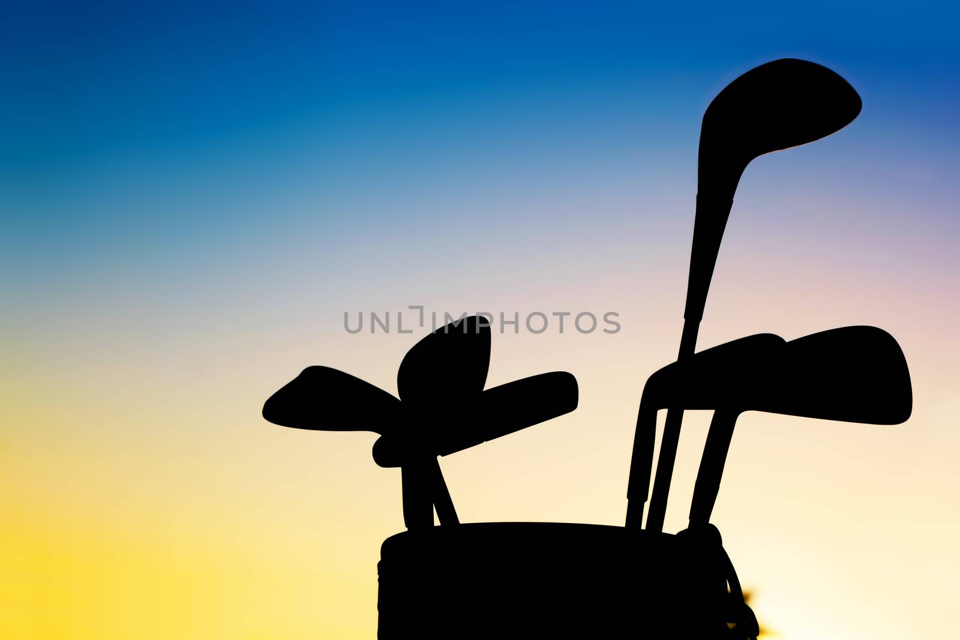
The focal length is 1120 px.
| Euclidean the club hosel located at (705, 251)–the golf club shaft located at (691, 328) | 49 mm |
| depth of point (732, 144) | 691 mm |
| the club hosel located at (705, 251) z-depth | 701 mm |
| camera range to the golf club shaft located at (691, 328) | 702 mm |
